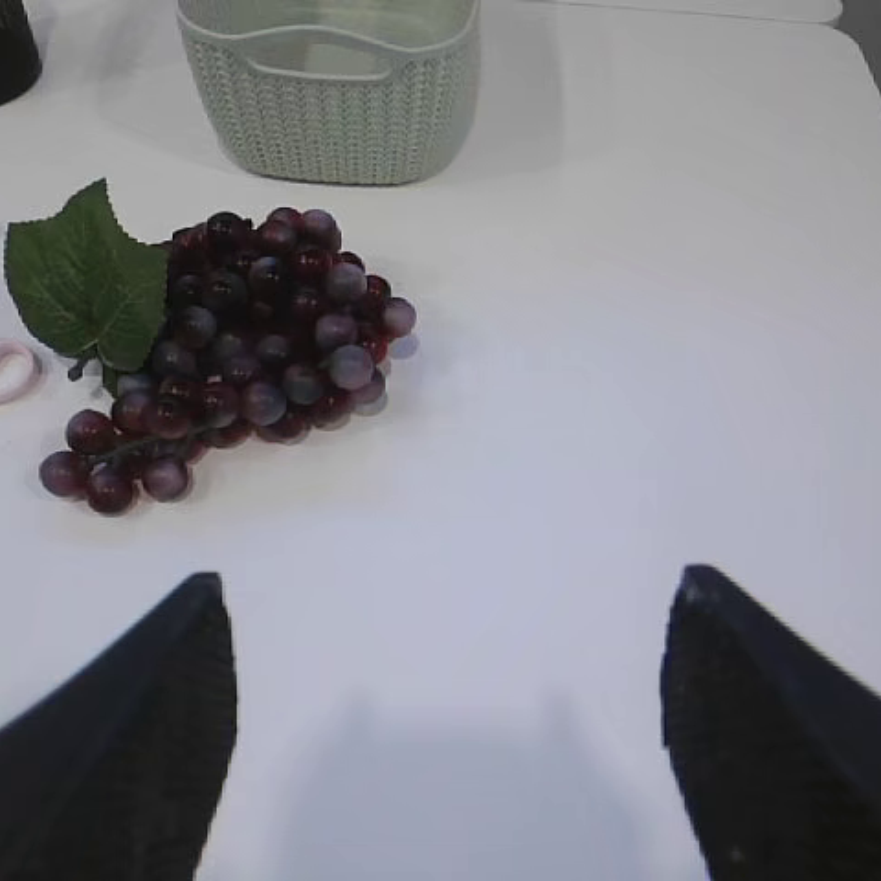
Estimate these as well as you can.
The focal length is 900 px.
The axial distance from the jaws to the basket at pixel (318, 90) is 378 millimetres.
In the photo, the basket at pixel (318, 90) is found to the left of the gripper.
